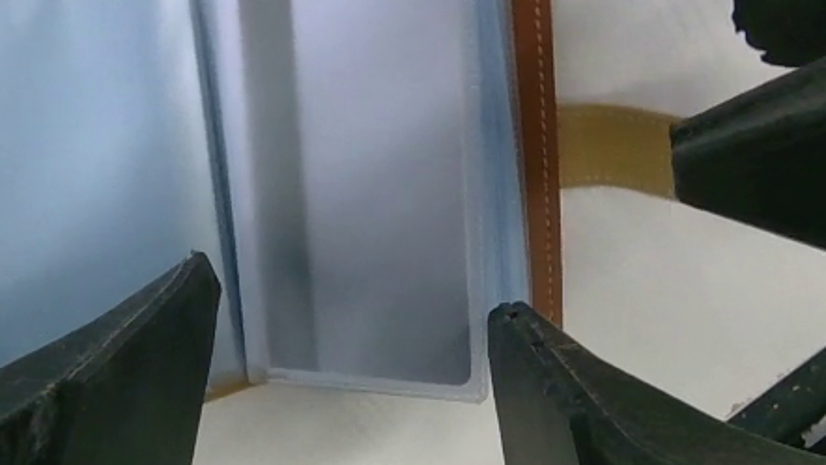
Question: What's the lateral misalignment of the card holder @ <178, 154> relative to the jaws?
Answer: Left 1.4 inches

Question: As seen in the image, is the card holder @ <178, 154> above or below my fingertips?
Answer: Above

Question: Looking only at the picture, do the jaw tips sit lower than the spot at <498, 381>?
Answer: No

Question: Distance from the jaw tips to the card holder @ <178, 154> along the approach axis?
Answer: 1.2 inches

